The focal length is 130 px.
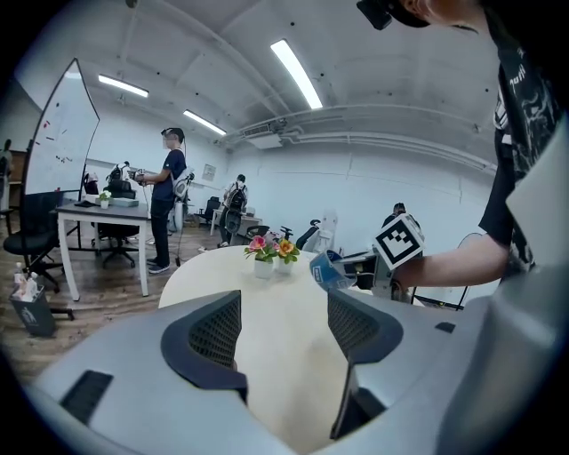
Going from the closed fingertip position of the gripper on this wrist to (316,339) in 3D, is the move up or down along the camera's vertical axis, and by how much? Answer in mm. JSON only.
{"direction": "down", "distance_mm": 185}

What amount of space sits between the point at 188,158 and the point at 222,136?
4.652ft

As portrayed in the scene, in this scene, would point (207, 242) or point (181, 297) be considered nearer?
point (181, 297)

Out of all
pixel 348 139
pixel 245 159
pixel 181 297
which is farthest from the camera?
pixel 245 159

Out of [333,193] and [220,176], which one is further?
[220,176]

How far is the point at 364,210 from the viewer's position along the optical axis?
8.455 feet

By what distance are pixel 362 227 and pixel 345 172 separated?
1289 millimetres

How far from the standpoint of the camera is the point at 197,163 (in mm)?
3957

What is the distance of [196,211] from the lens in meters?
4.373

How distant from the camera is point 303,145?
3.392 m

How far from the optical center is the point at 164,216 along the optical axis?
4.171ft

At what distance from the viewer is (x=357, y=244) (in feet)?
8.550

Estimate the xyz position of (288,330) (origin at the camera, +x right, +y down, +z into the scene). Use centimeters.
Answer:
(0.7, 22.4, 25.4)

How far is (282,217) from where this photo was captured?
3.585m

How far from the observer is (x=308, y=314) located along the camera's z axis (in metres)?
0.320

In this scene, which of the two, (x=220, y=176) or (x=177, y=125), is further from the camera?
(x=220, y=176)

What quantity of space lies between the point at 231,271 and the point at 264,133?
12.472 feet

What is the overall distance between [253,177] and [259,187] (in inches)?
18.86

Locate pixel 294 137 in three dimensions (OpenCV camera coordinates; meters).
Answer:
(0.236, -2.234, 2.928)

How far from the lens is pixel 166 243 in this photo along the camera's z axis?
4.619 feet

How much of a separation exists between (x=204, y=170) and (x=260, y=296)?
534.8 cm

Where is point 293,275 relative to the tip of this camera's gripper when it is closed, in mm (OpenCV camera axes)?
(28, 146, 432)

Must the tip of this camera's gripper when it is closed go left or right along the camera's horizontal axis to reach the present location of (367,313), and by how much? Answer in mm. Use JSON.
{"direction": "right", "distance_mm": 39}

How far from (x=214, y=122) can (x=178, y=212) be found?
353.2 centimetres

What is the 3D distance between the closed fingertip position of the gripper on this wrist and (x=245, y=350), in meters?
0.192

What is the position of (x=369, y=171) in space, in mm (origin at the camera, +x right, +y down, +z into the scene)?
(1847, -1258, 2544)

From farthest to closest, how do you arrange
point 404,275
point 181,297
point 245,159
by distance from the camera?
point 245,159 → point 181,297 → point 404,275
